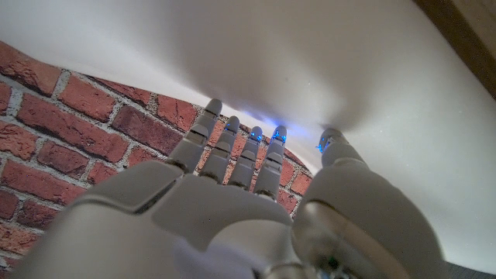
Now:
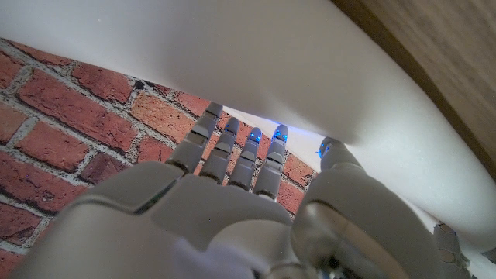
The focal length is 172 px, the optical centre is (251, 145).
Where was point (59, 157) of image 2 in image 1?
[93, 109]
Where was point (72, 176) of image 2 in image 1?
[106, 125]
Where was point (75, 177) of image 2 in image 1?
[108, 126]
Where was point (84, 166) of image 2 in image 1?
[113, 117]
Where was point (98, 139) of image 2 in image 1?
[121, 93]
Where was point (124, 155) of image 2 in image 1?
[146, 107]
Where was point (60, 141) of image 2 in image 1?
[91, 94]
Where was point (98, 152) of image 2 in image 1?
[123, 104]
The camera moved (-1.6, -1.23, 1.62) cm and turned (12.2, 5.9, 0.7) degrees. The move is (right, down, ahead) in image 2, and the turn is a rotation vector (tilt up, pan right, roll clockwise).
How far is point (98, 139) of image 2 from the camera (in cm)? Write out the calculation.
Same point in image 1: (121, 93)
Lens distortion: small
Corrected for the turn = (121, 93) rotated by (-12.2, -5.9, -0.7) degrees = (97, 130)
Parallax in y = 130 - 139 = -9 px, too small to triangulate
Depth ~ 31.9 cm
